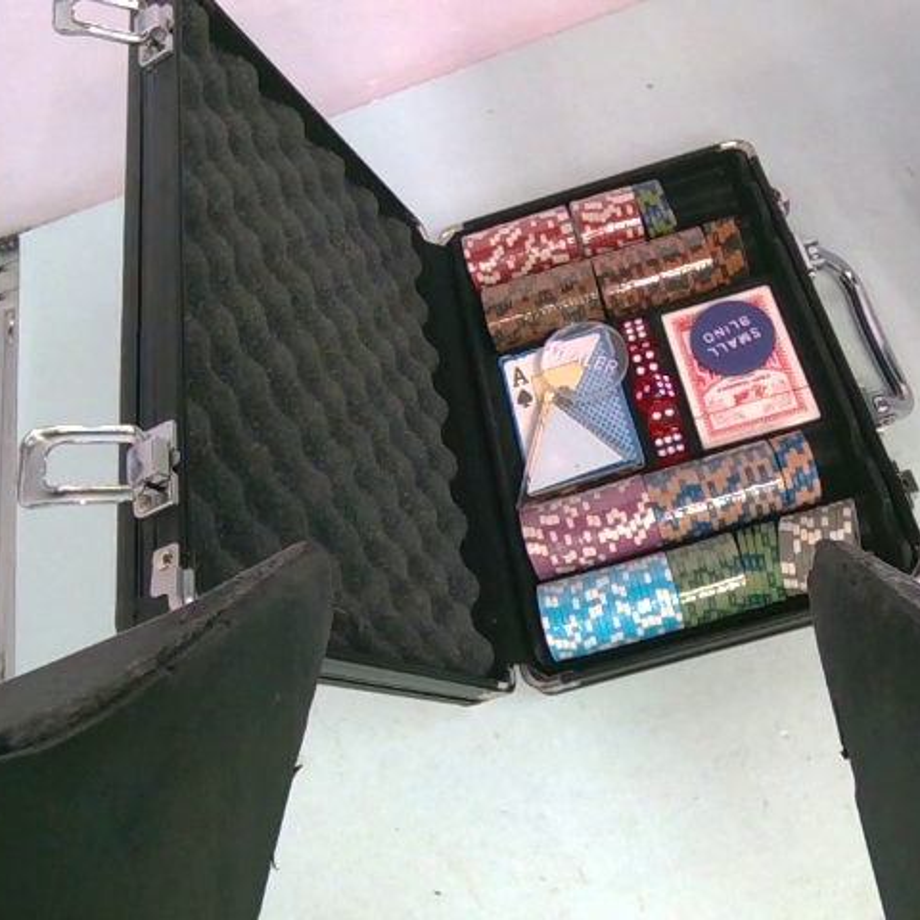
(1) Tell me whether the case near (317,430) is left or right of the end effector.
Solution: Going by the photo, left.
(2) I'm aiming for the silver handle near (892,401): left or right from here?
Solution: From what I can see, right.
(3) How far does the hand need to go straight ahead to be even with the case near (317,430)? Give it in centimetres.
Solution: The case near (317,430) is 14.6 centimetres ahead.
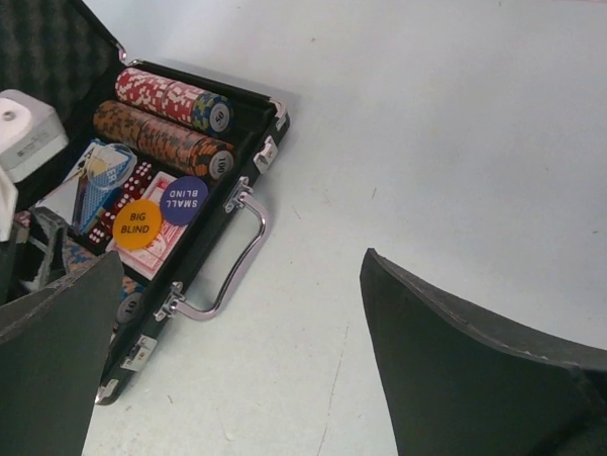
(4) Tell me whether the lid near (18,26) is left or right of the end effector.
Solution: Going by the photo, left.
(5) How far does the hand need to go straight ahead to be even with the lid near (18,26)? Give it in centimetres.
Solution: The lid near (18,26) is 31.3 centimetres ahead.
